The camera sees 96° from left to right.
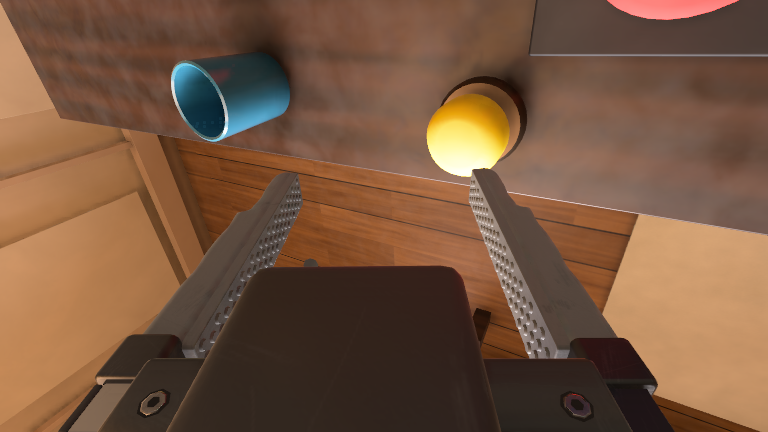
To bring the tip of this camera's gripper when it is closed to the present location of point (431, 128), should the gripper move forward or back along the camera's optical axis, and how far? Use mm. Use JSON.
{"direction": "forward", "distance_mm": 78}

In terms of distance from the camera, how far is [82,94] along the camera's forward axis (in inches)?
22.45

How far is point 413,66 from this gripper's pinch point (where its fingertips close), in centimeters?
16.6

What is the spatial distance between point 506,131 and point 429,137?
0.053 metres

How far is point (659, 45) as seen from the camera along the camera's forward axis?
8.00 inches

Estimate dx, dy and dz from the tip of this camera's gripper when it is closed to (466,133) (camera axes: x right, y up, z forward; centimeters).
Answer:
(5.5, 4.1, 6.4)

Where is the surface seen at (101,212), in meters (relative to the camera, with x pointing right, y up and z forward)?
(-1.330, 0.016, 1.645)

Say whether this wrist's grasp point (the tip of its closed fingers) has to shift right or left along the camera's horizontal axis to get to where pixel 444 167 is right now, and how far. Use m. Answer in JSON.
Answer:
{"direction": "right", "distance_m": 0.044}

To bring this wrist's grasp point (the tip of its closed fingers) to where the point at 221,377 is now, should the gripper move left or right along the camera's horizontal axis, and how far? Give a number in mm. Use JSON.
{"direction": "left", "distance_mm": 17}

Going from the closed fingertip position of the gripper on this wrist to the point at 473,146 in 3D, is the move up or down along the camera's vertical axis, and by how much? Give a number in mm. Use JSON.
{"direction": "up", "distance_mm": 33}

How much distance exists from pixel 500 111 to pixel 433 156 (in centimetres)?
5.4

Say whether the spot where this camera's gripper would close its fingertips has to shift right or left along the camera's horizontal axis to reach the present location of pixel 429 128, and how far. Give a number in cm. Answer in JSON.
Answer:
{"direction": "right", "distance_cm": 3.2}

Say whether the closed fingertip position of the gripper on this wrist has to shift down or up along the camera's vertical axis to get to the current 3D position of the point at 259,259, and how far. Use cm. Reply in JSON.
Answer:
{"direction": "down", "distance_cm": 2.9}

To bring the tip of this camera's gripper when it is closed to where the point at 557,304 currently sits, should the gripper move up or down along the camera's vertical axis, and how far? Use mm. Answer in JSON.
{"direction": "down", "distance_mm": 36}

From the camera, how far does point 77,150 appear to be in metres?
1.570

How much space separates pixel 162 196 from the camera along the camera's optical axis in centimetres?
184.7

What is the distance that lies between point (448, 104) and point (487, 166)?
0.050m

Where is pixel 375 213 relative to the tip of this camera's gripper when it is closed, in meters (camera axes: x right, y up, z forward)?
(-0.035, -0.004, 1.276)

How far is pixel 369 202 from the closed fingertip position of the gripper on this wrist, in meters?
1.265

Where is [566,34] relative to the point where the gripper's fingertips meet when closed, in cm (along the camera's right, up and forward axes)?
(11.5, 10.1, 5.3)
